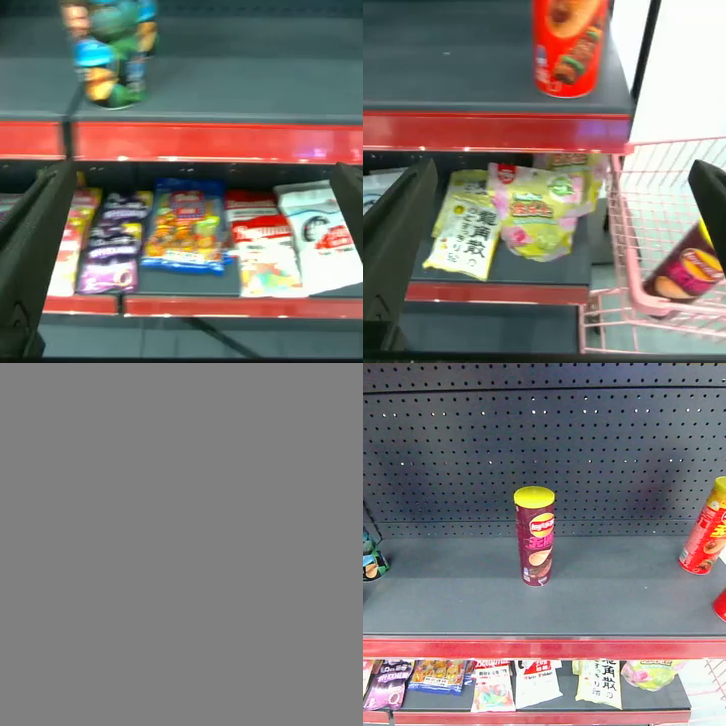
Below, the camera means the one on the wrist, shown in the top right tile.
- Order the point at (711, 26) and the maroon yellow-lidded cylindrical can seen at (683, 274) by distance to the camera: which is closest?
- The maroon yellow-lidded cylindrical can seen at (683, 274)
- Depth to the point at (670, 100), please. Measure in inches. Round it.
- 77 in
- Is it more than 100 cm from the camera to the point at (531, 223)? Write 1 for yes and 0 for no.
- 0
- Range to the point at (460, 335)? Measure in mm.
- 955 mm
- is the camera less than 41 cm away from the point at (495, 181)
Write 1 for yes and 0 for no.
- 0
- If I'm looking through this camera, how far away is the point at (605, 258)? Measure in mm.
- 1195 mm
